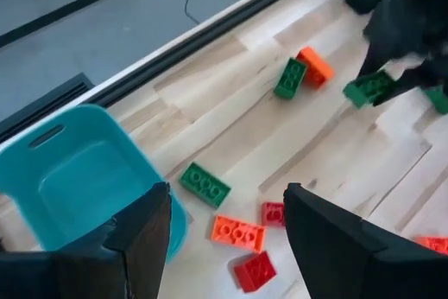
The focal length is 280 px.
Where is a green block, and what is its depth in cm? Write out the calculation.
Location: (367, 86)
Opposite edges: (359, 78), (378, 96)
Size in pixels = sqrt((378 - 359)**2 + (96 - 78)**2) = 26 px
Physical size ~ 3.1 cm
Distance = focal length * physical size / size in pixels = 280 * 3.1 / 26 = 33.4 cm
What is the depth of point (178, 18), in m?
1.55
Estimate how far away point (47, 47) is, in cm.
142.1
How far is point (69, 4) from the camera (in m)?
1.52
